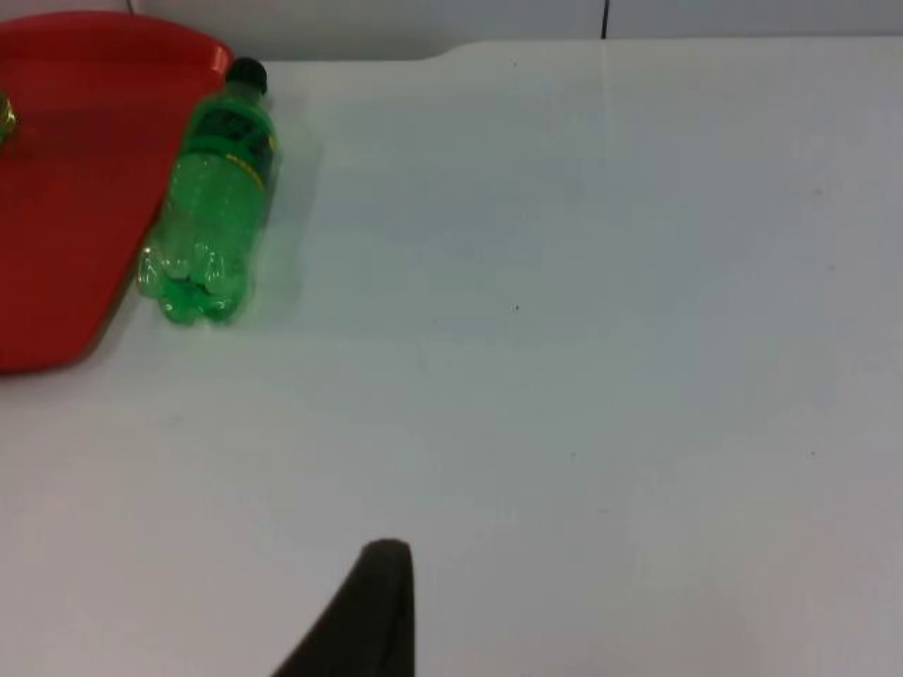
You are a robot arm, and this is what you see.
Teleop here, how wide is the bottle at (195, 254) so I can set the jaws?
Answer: 62 mm
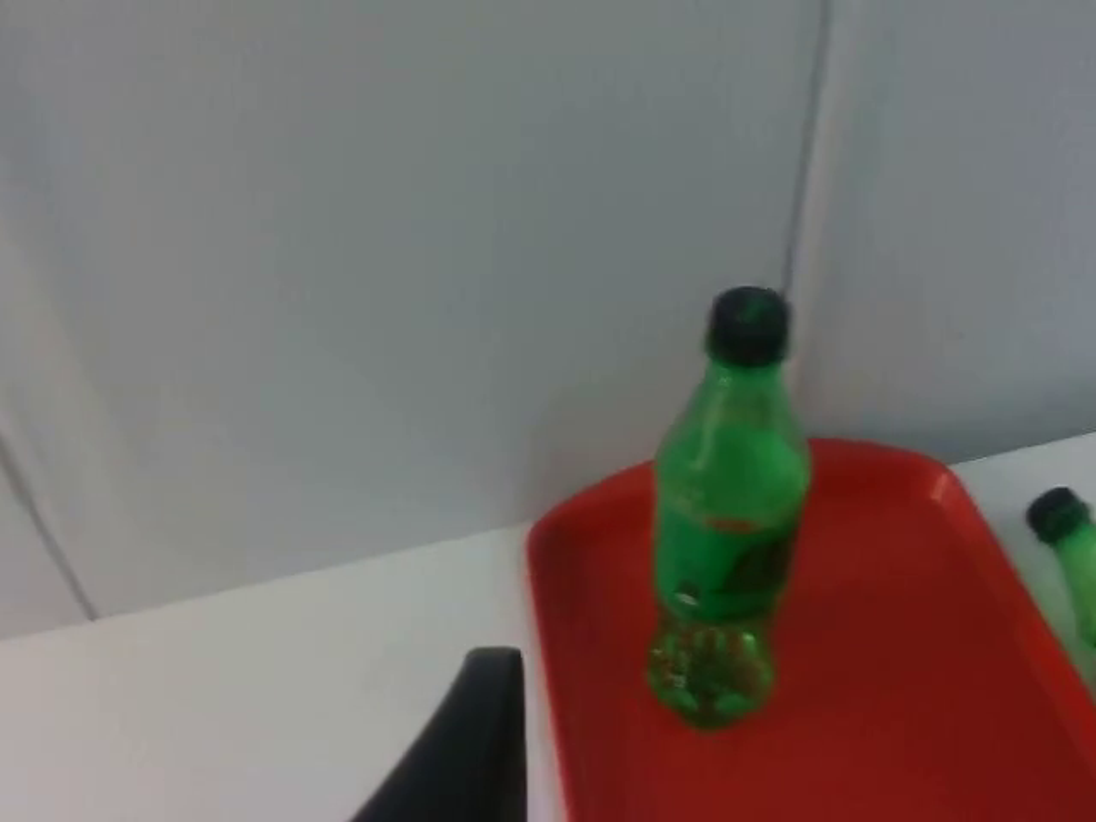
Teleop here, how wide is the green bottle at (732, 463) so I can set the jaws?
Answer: 56 mm
